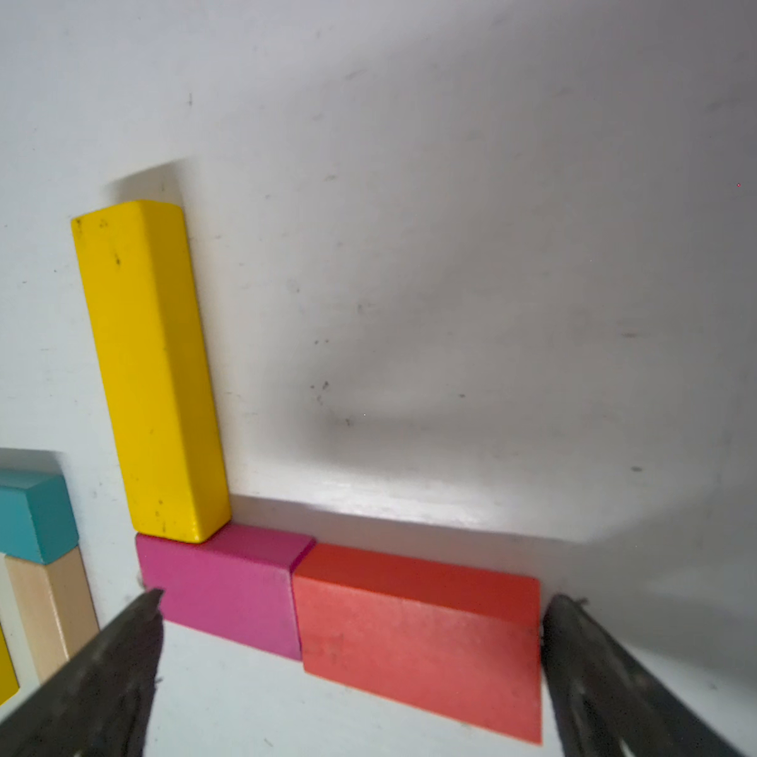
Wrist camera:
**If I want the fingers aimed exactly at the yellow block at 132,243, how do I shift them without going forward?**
Needs 5.9 cm left and 6.8 cm up to point at the yellow block at 132,243.

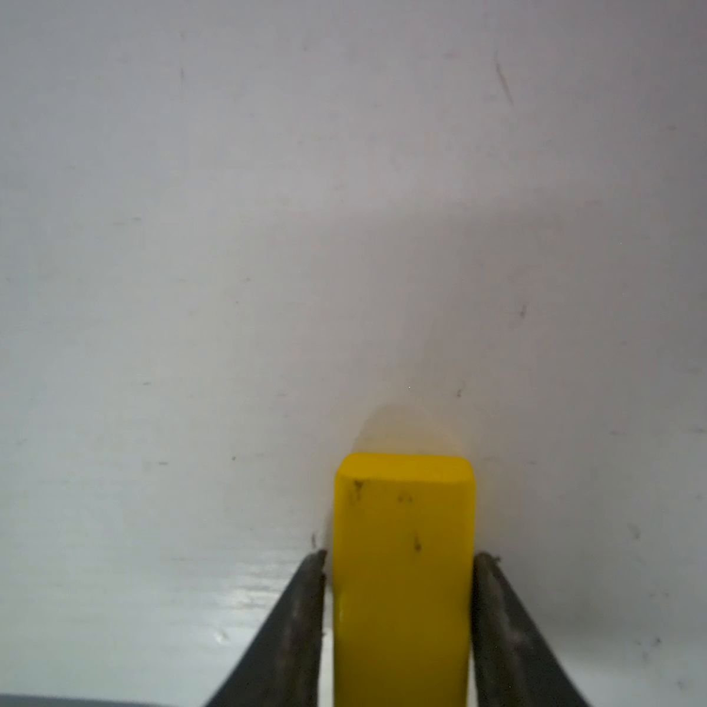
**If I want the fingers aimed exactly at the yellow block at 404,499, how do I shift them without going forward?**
Needs 0.1 cm left and 3.0 cm up to point at the yellow block.

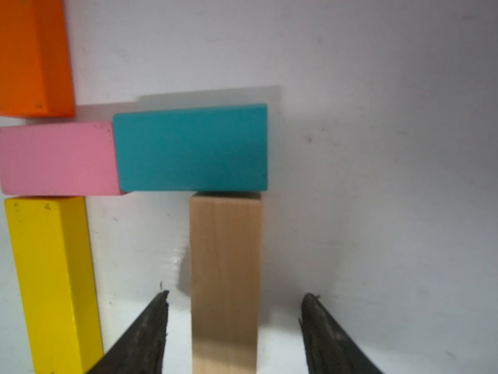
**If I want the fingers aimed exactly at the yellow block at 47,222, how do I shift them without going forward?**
Needs 8.8 cm left and 3.1 cm up to point at the yellow block at 47,222.

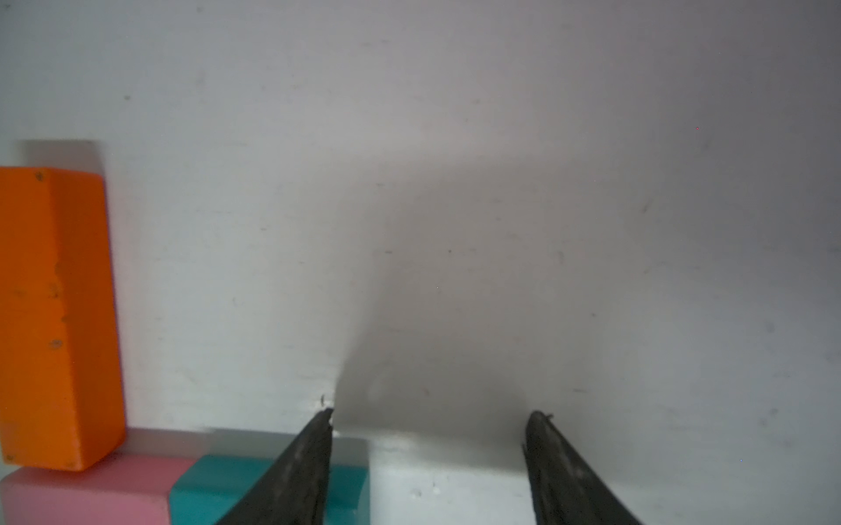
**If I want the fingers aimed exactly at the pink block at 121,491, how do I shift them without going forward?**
Needs 9.7 cm left and 1.1 cm down to point at the pink block at 121,491.

